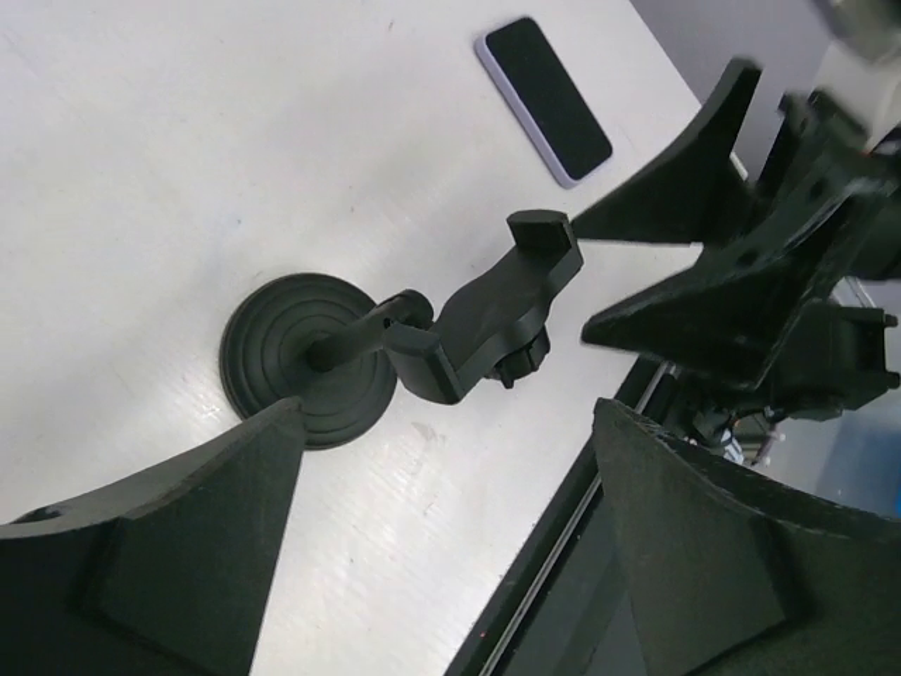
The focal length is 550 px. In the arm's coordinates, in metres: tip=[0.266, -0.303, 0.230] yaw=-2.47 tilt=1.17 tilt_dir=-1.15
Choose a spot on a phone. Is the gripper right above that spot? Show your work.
Phone: at (514, 52)
Where the gripper would land: (269, 440)
Offset right in the picture ≈ 0.174 m
Offset up in the picture ≈ 0.330 m
Picture right, in the arm's axes = (cos(yaw), sin(yaw)) = (cos(-2.47), sin(-2.47)) = (-0.783, -0.622)
Picture up, in the arm's axes = (-sin(yaw), cos(yaw)) = (0.622, -0.783)
Move = offset right × picture right + offset up × picture up = 0.174 × (-0.783, -0.622) + 0.330 × (0.622, -0.783) = (0.069, -0.367) m
Goal = tip + move = (0.266, -0.303) + (0.069, -0.367) = (0.335, -0.670) m
Distance to move = √(0.069² + (-0.367)²) = 0.373 m
Lined up (within 0.02 m)? 0.373 ≥ 0.02, so no
